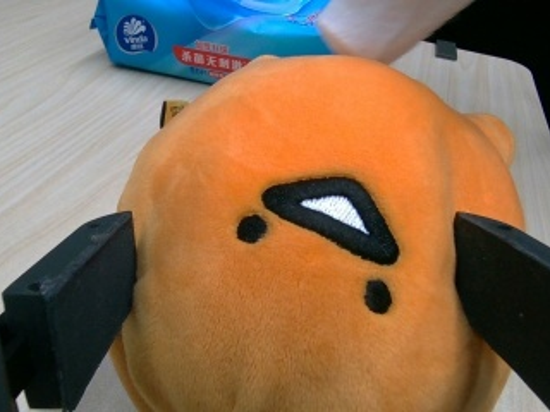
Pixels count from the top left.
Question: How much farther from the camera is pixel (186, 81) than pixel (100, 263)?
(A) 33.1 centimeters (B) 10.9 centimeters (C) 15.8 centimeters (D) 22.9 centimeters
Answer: (D)

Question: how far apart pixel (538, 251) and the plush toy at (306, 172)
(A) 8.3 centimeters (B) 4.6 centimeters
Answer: (B)

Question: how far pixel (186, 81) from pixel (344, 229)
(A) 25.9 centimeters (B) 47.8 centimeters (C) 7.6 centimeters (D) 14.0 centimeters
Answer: (A)

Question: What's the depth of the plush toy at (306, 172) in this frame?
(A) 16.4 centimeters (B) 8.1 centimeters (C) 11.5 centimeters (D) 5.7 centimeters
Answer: (B)

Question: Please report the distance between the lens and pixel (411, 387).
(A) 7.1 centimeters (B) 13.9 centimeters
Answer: (A)

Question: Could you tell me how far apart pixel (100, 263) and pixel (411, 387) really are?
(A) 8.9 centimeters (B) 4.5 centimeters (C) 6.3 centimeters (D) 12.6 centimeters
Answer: (C)

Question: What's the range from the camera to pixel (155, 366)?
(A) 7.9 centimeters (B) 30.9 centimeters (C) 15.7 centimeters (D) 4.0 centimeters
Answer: (A)

